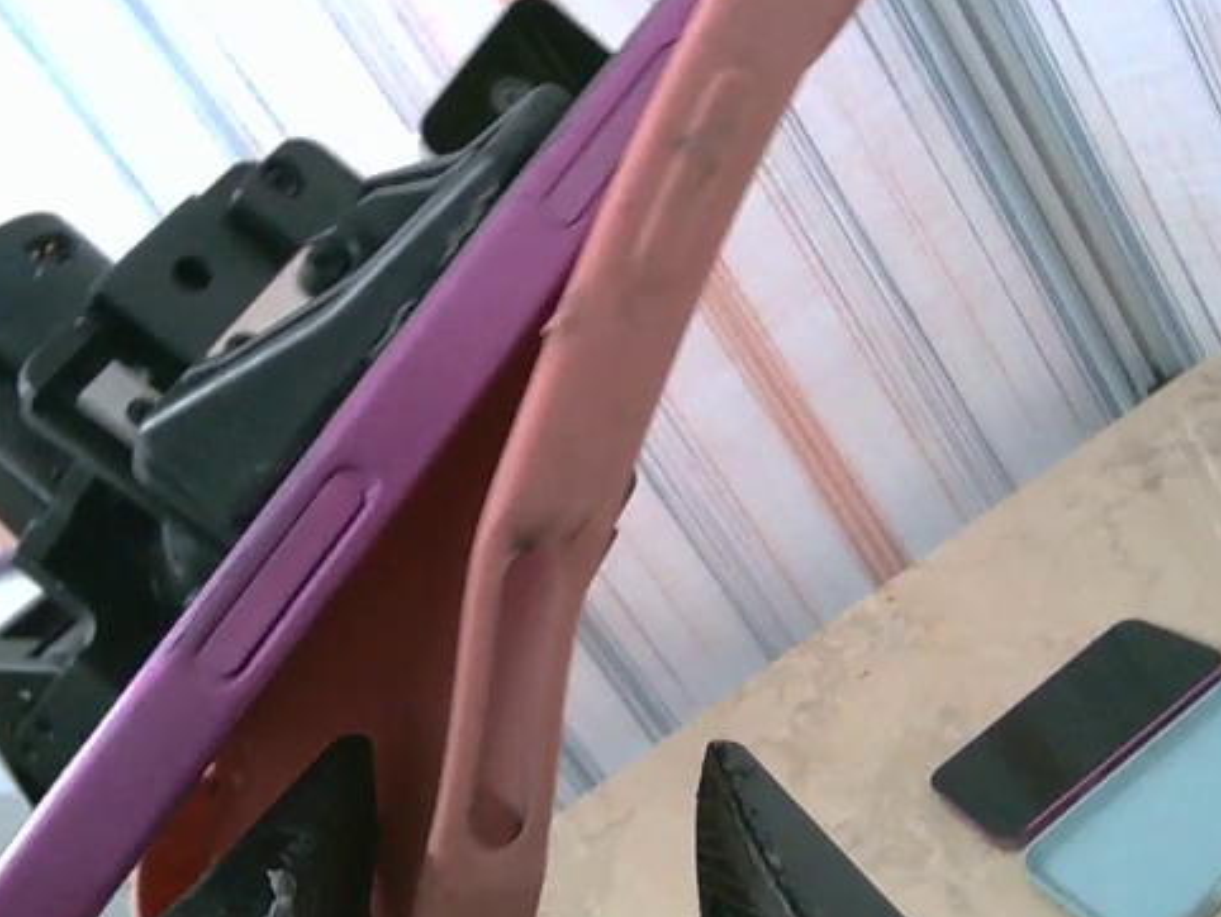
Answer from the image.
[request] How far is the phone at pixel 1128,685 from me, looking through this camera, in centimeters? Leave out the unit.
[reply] 50.4
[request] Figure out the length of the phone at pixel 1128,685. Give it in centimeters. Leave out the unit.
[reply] 14.5
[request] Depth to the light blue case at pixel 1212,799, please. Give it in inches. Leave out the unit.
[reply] 16.9
